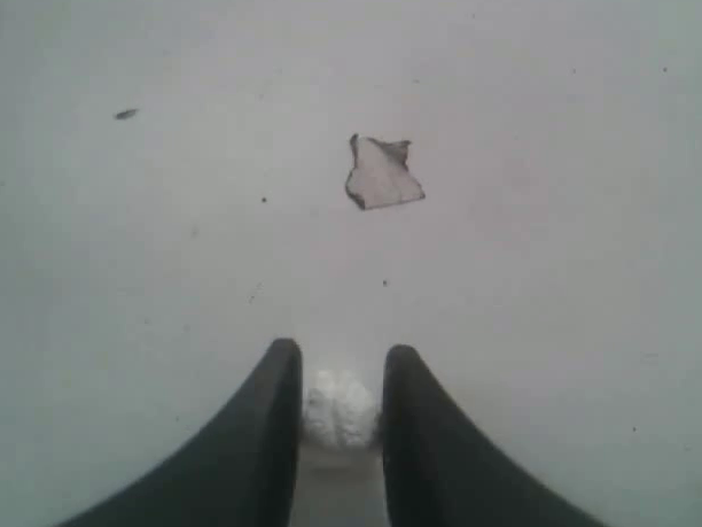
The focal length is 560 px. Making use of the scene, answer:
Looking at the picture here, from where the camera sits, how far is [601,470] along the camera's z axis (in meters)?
0.142

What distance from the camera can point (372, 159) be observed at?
148 millimetres

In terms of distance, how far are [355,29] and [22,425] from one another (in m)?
0.127

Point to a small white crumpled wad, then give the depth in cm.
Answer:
[341,408], 13.5 cm

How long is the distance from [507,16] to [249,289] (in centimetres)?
10.9

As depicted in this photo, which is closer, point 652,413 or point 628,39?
point 652,413

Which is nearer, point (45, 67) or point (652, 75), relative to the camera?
point (45, 67)

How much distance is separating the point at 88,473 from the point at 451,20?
0.147 m

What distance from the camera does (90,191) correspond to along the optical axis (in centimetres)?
13.5

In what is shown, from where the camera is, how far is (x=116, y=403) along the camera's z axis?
12.8cm

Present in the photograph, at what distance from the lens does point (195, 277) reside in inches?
5.34

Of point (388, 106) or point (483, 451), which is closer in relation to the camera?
point (483, 451)

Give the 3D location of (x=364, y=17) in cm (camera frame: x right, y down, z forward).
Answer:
(0.4, -6.9, 15.6)

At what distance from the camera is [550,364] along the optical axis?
145mm

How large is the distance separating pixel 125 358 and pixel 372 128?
0.084 meters

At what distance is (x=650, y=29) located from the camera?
17.0cm

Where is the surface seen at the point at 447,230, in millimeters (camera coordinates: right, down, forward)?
(25, -9, 148)

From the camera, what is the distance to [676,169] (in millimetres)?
162
